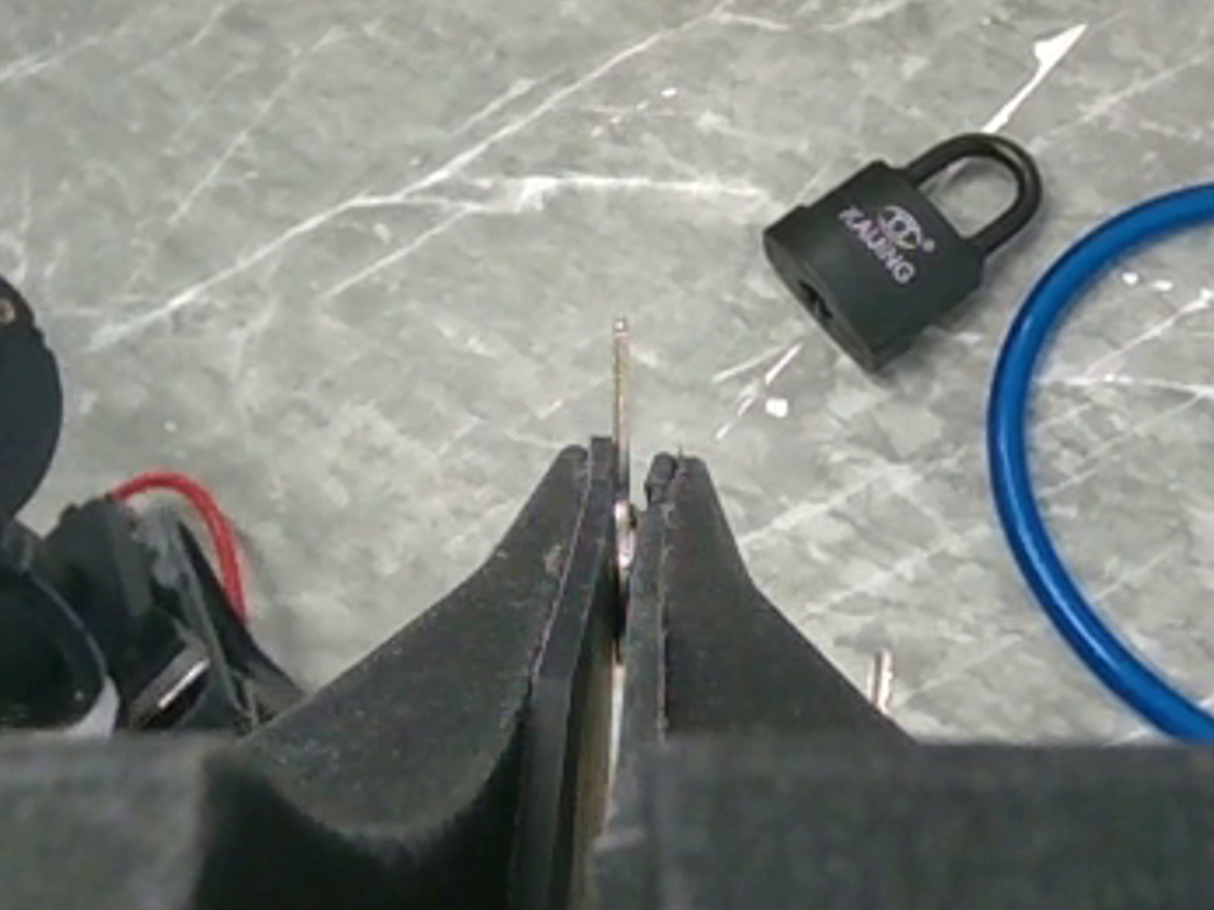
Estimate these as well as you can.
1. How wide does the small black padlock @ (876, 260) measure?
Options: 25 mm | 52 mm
52 mm
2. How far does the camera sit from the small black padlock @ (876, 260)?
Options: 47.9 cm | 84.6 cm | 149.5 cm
47.9 cm
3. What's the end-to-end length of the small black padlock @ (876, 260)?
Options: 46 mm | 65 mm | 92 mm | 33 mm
92 mm
